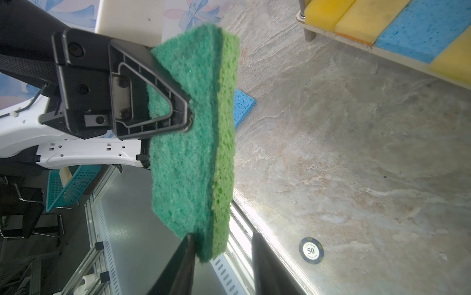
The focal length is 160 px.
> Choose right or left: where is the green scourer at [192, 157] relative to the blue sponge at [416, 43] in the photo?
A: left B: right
A
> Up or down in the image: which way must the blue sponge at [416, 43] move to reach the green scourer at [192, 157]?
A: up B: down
B
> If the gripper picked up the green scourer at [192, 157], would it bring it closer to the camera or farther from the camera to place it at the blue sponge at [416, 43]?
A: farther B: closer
A
